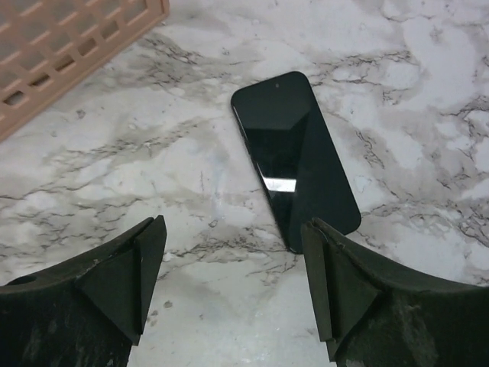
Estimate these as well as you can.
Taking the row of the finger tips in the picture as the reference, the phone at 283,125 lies above it.
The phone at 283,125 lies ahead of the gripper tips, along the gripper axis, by 119 mm.
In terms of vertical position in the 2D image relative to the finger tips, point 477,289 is further down.
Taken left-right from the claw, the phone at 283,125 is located 37 mm to the right.
